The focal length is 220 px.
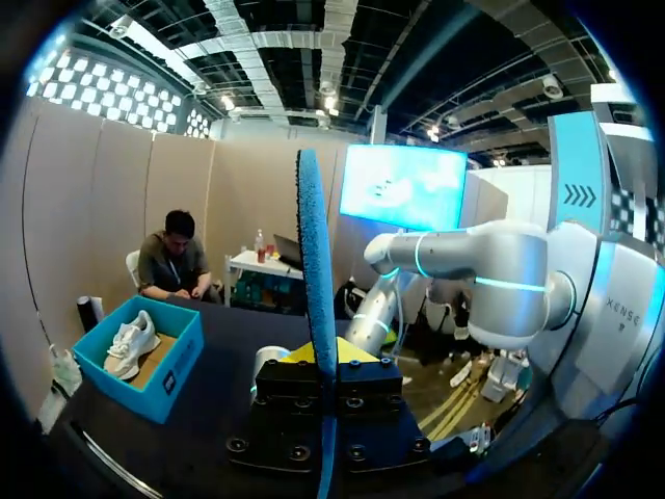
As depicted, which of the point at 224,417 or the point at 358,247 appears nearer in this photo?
the point at 224,417

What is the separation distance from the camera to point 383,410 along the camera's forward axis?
63 millimetres

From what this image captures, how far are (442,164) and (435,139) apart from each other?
19.580 ft

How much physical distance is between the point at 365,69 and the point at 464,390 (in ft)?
19.978

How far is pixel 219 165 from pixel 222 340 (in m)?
2.154

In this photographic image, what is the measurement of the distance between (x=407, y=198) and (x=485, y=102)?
14.973 feet

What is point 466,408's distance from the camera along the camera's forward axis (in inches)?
46.86

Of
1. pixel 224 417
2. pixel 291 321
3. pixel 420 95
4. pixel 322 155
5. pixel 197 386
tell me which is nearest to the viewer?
pixel 224 417

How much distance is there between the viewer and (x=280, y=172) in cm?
211.7

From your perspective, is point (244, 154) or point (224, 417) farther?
point (244, 154)

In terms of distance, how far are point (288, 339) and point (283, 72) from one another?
603.3cm

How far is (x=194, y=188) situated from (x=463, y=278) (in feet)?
8.583

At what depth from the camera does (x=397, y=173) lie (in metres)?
1.602

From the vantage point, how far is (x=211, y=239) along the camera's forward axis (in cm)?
231.3

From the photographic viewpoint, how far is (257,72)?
11.355 feet

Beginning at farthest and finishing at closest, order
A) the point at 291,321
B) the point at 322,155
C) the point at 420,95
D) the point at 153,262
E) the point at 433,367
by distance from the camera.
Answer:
the point at 420,95 → the point at 322,155 → the point at 433,367 → the point at 153,262 → the point at 291,321

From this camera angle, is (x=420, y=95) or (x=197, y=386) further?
(x=420, y=95)

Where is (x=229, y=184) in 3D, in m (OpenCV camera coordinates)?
(-1.132, -0.779, 2.179)

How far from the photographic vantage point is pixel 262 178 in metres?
2.142

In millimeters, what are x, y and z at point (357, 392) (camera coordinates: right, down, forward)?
(11, 54, 73)

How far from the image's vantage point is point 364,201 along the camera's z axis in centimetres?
184.6

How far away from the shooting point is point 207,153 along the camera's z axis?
6.794 ft

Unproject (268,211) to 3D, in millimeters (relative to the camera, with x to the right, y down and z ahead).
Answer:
(-648, -447, 2205)
